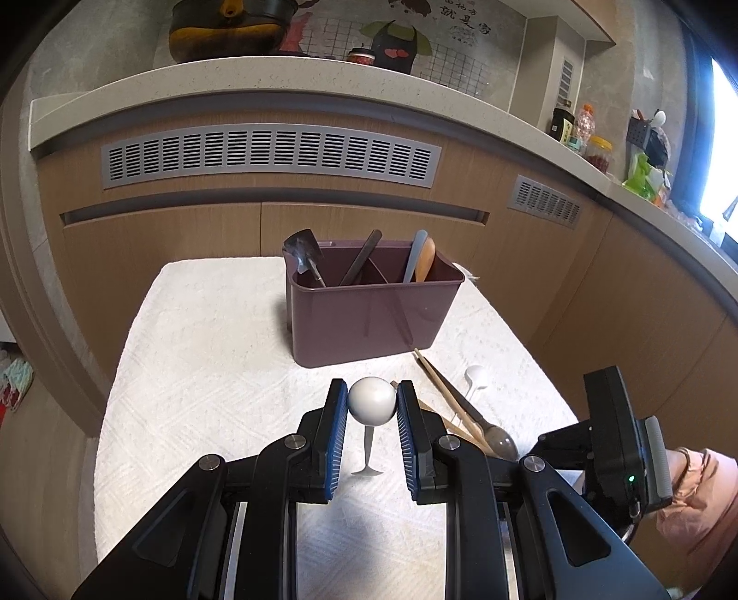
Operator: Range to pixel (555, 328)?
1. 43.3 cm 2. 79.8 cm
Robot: 2
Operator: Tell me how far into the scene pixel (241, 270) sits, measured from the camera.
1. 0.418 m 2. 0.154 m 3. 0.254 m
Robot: 1
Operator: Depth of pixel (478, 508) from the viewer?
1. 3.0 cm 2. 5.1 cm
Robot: 2
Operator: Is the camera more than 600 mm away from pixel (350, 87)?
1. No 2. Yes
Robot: 1
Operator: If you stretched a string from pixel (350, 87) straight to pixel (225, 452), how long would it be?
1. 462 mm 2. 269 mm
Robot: 1
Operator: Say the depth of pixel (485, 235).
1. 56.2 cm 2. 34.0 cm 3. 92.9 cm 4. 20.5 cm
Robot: 1
